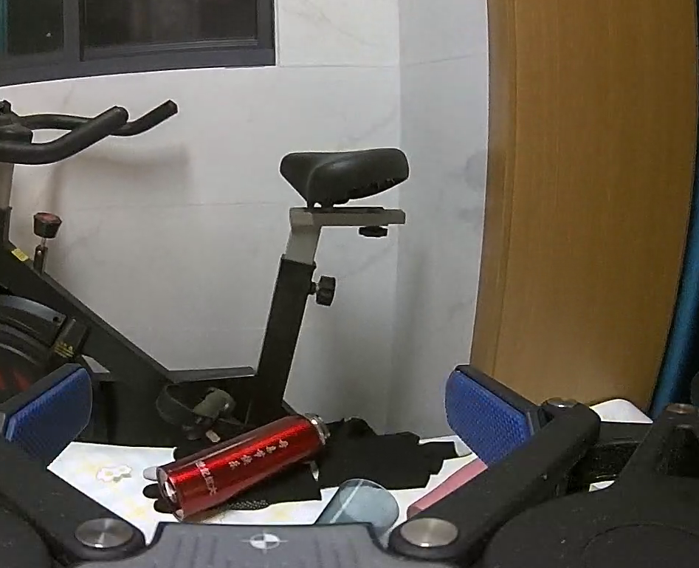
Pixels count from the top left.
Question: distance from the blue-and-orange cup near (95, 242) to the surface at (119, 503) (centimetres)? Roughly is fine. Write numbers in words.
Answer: No blue-and-orange cup in this image.

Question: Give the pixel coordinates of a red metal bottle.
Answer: (244, 464)

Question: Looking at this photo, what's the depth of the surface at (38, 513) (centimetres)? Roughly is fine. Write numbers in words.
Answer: Six centimetres.

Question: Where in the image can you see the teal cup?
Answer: (359, 501)

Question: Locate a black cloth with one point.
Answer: (373, 453)

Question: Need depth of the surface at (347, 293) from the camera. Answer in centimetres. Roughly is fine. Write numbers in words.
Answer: One hundred thirty-one centimetres.

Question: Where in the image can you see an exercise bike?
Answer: (105, 341)

